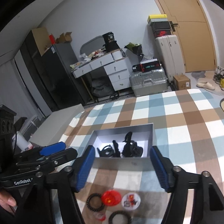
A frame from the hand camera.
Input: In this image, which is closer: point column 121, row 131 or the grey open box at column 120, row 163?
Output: The grey open box at column 120, row 163.
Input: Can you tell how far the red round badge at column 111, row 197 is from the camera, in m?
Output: ~0.169 metres.
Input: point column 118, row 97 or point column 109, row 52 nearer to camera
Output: Point column 109, row 52.
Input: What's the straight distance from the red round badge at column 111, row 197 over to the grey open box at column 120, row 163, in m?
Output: ~0.082 metres.
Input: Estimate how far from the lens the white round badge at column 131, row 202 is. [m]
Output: ~0.155 metres.
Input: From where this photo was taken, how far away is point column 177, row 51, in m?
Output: ~1.035 metres.
